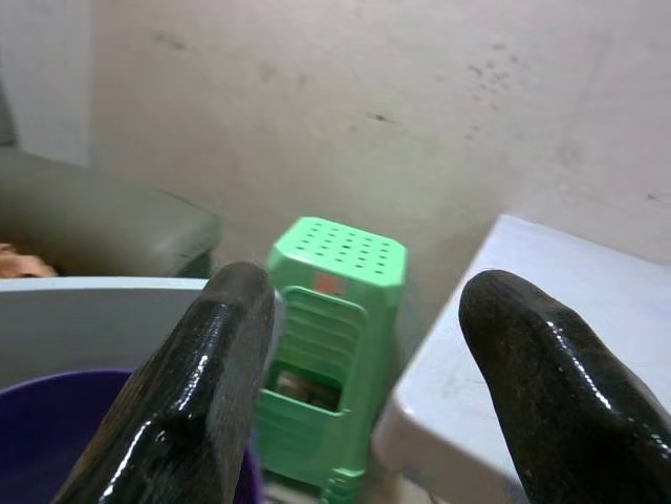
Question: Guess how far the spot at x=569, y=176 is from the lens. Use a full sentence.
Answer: In camera coordinates, the spot at x=569, y=176 has a depth of 0.893 metres.

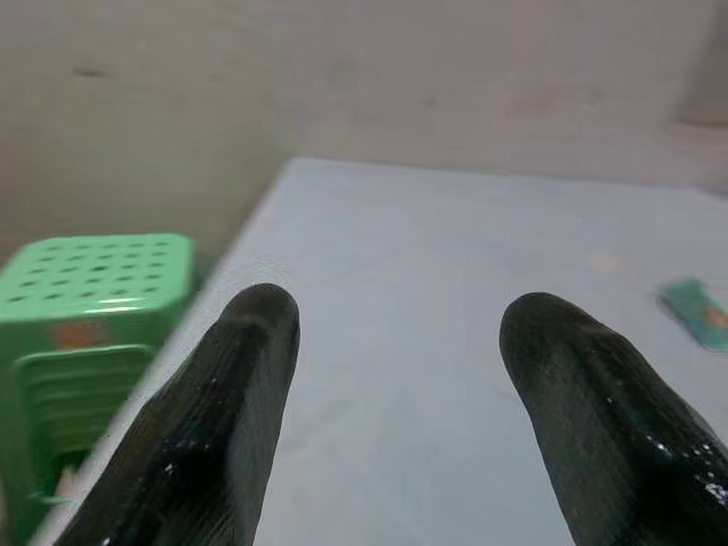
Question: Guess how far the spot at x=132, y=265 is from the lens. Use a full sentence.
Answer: In camera coordinates, the spot at x=132, y=265 has a depth of 0.709 metres.

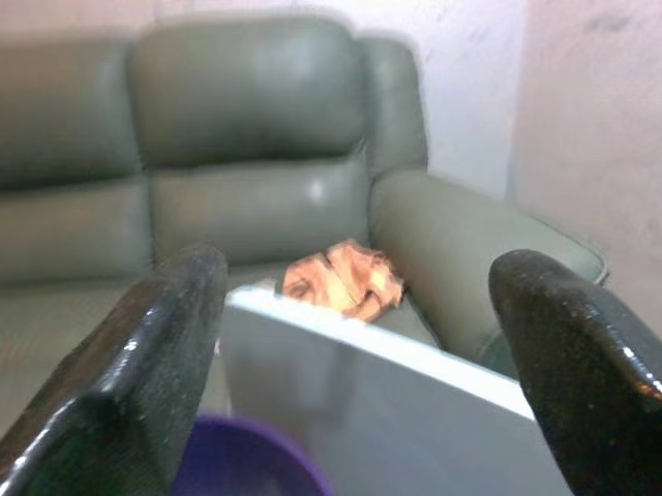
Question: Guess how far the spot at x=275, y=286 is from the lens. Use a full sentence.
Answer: In camera coordinates, the spot at x=275, y=286 has a depth of 0.870 metres.

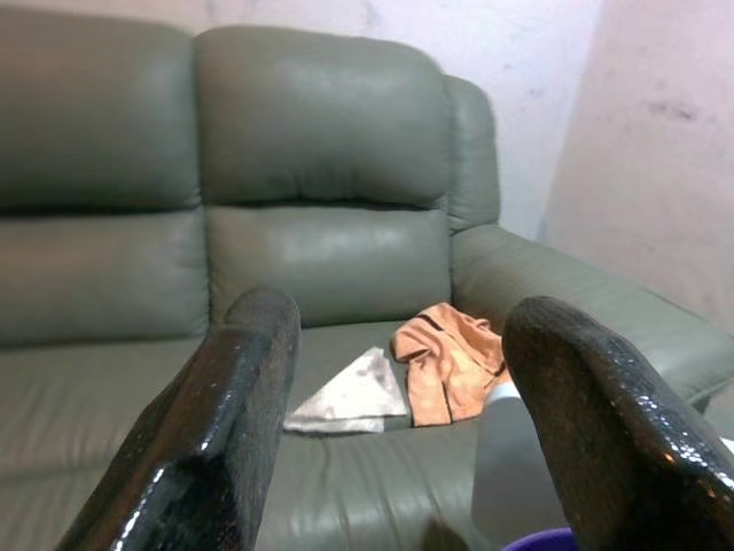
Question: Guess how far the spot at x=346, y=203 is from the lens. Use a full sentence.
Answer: In camera coordinates, the spot at x=346, y=203 has a depth of 0.986 metres.

